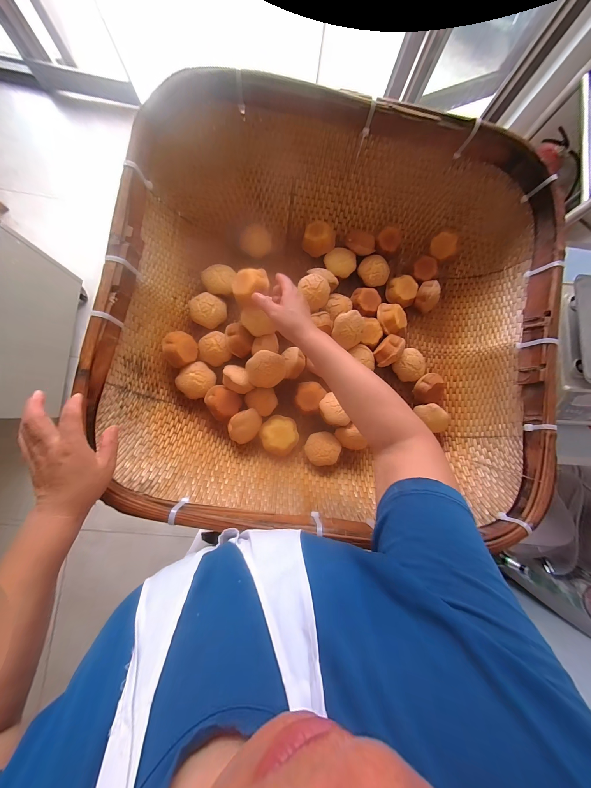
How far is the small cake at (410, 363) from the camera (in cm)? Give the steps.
Edge pixels: (408, 347), (408, 383)
Actual size ≈ 8.1 cm
Size in pixels = 383 - 347 = 36 px
Focal length ≈ 260 px
Distance = focal length * actual size / size in pixels = 260 * 8.1 / 36 = 58.5 cm
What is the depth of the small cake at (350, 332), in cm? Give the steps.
Edge pixels: (348, 311), (347, 350)
Actual size ≈ 8.3 cm
Size in pixels = sqrt((348 - 347)^2 + (350 - 311)^2) = 39 px
Distance = focal length * actual size / size in pixels = 260 * 8.3 / 39 = 55.3 cm
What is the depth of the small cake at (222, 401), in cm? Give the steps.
Edge pixels: (210, 388), (234, 414)
Actual size ≈ 7.5 cm
Size in pixels = sqrt((234 - 210)^2 + (414 - 388)^2) = 35 px
Distance = focal length * actual size / size in pixels = 260 * 7.5 / 35 = 55.7 cm
